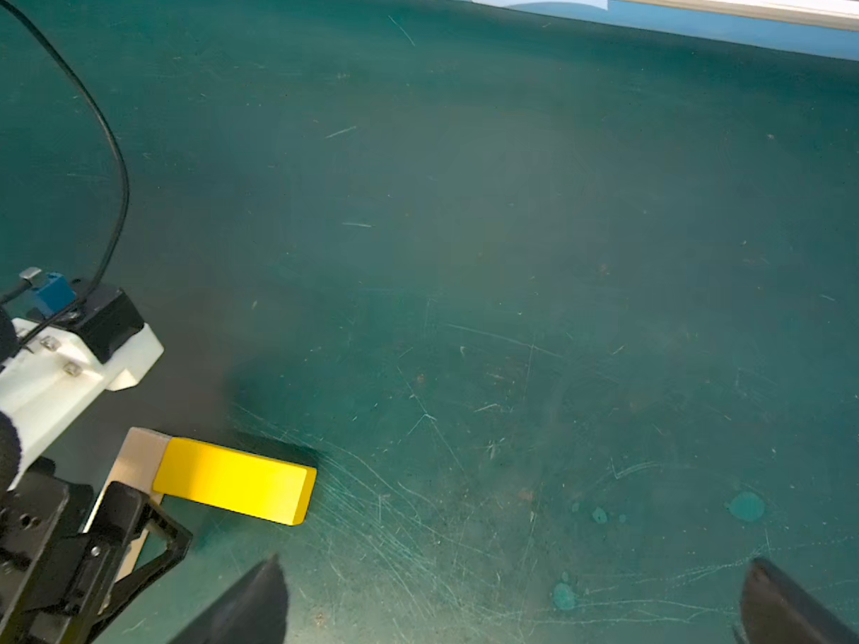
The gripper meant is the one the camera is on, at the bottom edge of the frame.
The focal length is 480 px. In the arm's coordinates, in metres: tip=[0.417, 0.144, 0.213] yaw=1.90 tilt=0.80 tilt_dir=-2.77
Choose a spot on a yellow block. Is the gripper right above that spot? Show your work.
Yellow block: at (244, 483)
Spot straight below the gripper: (517, 547)
Offset right in the image ≈ -0.163 m
Offset up in the image ≈ 0.033 m
Image right, in the arm's axes = (cos(yaw), sin(yaw)) = (cos(1.90), sin(1.90)) = (-0.323, 0.946)
Image up, in the arm's axes = (-sin(yaw), cos(yaw)) = (-0.946, -0.323)
Move = offset right × image right + offset up × image up = -0.163 × (-0.323, 0.946) + 0.033 × (-0.946, -0.323) = (0.021, -0.165) m
Goal = tip + move = (0.417, 0.144) + (0.021, -0.165) = (0.438, -0.021) m
Length of the move = √(0.021² + (-0.165)²) = 0.166 m
Lined up (within 0.02 m)? 0.166 ≥ 0.02, so no
